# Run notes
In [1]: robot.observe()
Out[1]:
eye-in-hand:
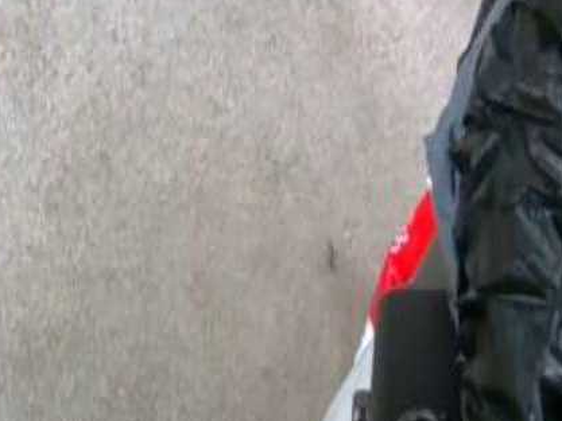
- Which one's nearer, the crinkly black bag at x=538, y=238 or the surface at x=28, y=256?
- The crinkly black bag at x=538, y=238, I think.
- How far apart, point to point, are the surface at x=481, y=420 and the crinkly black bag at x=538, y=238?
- Best guess: 23mm.
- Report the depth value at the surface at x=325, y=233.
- Somewhere near 453mm.
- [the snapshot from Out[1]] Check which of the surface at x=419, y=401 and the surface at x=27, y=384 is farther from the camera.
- The surface at x=27, y=384 is the more distant one.
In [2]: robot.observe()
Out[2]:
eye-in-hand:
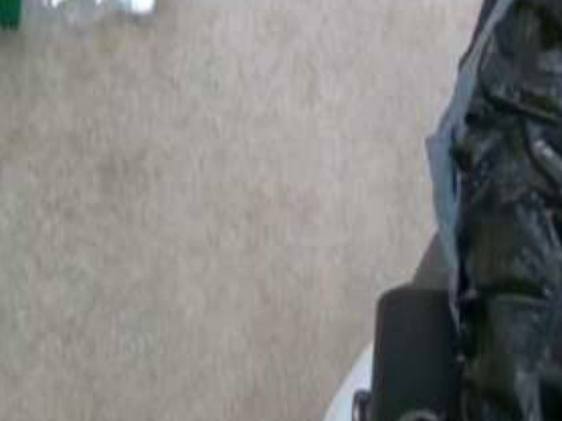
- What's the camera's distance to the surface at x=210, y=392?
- Looks like 457mm.
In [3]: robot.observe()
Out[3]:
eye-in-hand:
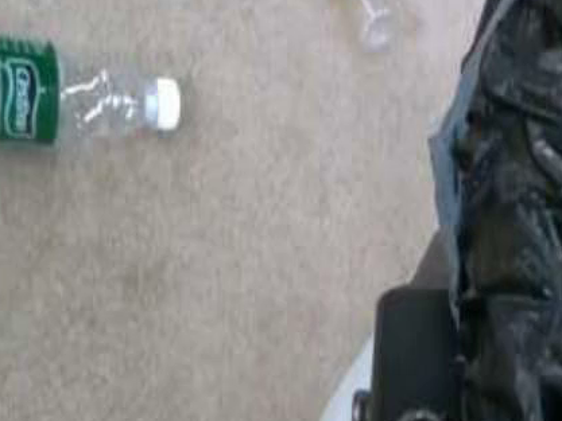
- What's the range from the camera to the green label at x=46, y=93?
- That's 507mm.
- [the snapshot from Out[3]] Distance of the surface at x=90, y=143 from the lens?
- That's 565mm.
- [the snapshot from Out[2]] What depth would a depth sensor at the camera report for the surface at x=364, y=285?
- I'd estimate 525mm.
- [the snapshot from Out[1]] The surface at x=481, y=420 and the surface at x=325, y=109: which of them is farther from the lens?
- Looks like the surface at x=325, y=109.
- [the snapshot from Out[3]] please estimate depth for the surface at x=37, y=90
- 504mm or so.
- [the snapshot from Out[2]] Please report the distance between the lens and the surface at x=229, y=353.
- I'd estimate 471mm.
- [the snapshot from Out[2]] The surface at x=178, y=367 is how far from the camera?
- About 458mm from the camera.
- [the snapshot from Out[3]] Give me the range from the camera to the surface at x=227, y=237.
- It's about 565mm away.
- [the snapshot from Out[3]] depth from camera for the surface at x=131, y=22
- 633mm or so.
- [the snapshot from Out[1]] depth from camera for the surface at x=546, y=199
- The depth is 97mm.
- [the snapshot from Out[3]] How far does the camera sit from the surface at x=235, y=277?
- It's roughly 551mm from the lens.
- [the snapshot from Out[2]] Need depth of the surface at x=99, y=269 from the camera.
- That's 471mm.
